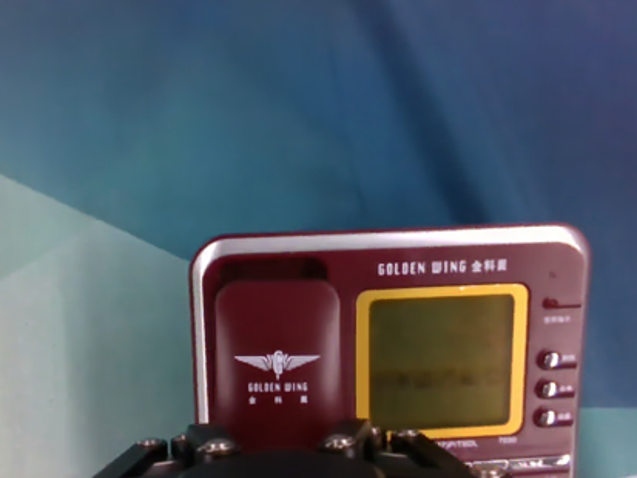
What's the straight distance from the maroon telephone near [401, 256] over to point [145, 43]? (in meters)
Around 0.170 meters, point to point.

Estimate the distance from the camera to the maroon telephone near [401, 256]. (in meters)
That's 0.289 meters.

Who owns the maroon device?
I can't tell who owns it from the photo.

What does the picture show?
A maroon and silver Golden Wing telephone with a yellow-framed screen sits against a blue and pale green background, with part of a black gripper at the bottom edge.

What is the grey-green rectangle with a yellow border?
It is a display screen.

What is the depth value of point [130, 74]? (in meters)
It's roughly 0.345 meters from the lens.

